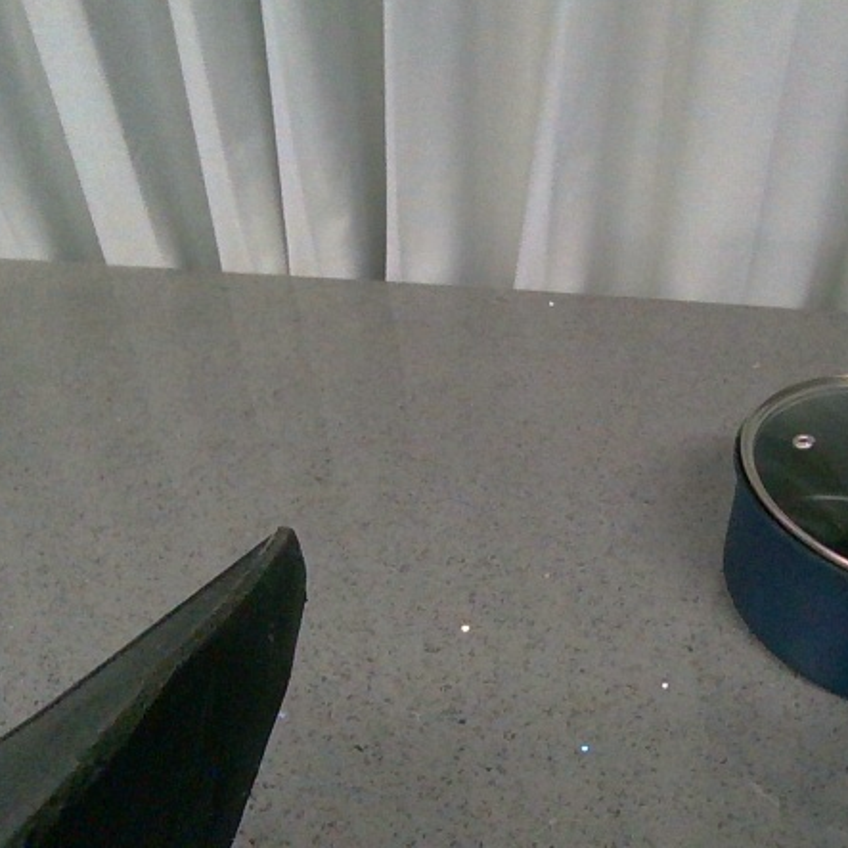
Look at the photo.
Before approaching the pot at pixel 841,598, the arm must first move 12.4 cm to the right and 16.8 cm down.
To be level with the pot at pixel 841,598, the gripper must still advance 16.4 cm.
